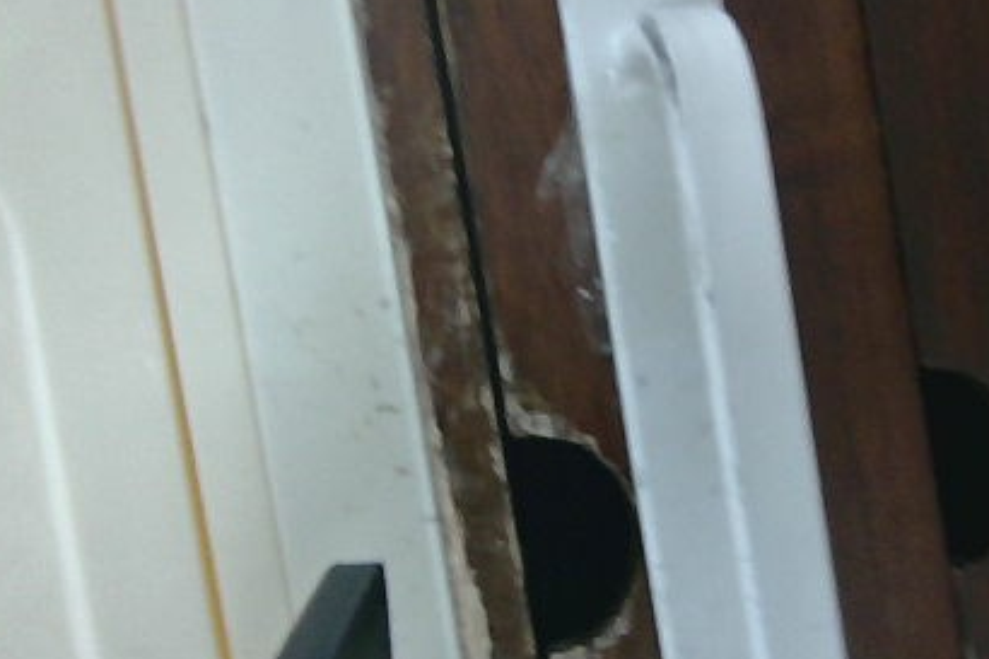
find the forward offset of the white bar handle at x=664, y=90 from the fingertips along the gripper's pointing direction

1.1 inches

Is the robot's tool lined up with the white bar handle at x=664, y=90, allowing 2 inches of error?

No

